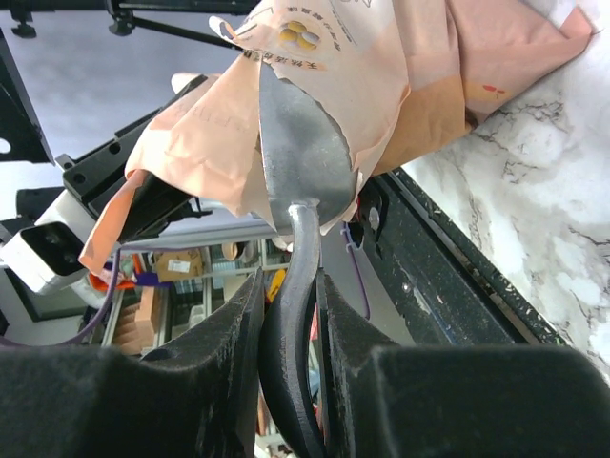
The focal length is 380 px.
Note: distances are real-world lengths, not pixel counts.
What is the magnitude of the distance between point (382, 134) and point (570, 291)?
148 mm

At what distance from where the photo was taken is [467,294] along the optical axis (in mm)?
312

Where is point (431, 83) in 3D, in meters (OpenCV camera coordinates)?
(0.069, -0.082, 0.208)

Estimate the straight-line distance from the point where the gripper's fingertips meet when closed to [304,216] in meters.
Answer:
0.03

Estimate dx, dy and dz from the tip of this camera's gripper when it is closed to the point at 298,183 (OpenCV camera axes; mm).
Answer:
(2, -39, 6)

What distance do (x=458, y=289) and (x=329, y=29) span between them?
0.802 feet

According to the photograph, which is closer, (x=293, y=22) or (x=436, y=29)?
(x=293, y=22)

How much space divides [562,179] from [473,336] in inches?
6.08

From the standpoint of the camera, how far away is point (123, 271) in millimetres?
2478

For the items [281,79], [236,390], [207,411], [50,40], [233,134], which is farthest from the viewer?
[50,40]

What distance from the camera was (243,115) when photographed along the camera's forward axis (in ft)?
0.62

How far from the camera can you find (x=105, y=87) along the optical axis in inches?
25.66

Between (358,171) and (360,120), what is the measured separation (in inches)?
0.84

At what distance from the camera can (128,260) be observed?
8.204 feet

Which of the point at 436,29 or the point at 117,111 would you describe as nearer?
the point at 436,29

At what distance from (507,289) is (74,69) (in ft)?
2.37

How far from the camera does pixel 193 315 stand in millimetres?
2802

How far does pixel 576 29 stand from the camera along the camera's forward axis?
0.19 metres

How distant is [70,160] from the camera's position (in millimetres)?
275

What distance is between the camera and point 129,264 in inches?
98.33

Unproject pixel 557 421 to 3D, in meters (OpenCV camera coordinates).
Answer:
(0.020, 0.015, 0.030)

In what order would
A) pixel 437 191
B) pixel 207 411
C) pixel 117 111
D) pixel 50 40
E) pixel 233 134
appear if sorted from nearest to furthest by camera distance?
1. pixel 207 411
2. pixel 233 134
3. pixel 437 191
4. pixel 50 40
5. pixel 117 111

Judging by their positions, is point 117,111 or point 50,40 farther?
point 117,111

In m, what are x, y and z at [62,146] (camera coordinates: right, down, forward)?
(-0.461, -0.159, 0.697)

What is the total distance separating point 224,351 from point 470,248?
28.2 centimetres

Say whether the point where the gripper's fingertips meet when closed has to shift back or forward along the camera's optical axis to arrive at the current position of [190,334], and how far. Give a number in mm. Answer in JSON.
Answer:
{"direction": "back", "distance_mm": 62}

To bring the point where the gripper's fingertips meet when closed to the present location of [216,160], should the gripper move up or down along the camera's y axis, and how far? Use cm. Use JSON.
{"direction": "up", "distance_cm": 5.5}
